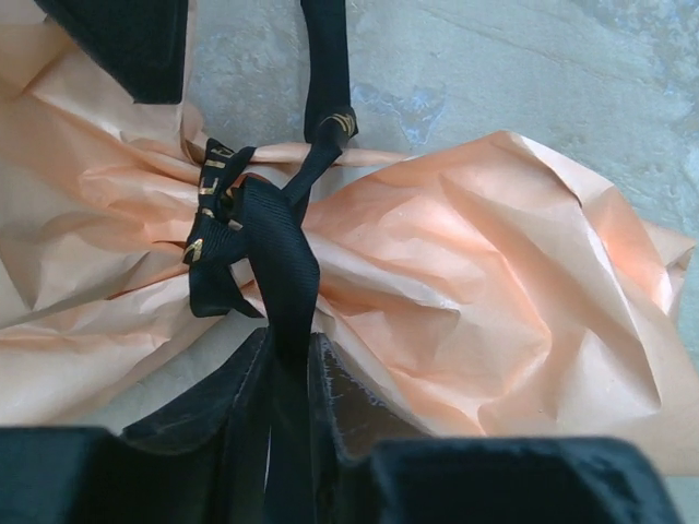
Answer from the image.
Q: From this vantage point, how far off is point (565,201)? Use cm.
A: Estimated at 15.7 centimeters.
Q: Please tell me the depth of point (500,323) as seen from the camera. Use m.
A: Looks like 0.159 meters.
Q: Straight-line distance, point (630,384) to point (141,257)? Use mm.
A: Roughly 160 millimeters.
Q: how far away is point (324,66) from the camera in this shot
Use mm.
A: It's 230 millimeters away.
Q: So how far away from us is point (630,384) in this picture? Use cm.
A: 14.9 centimeters, roughly.
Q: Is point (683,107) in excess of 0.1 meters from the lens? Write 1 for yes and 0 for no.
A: 1
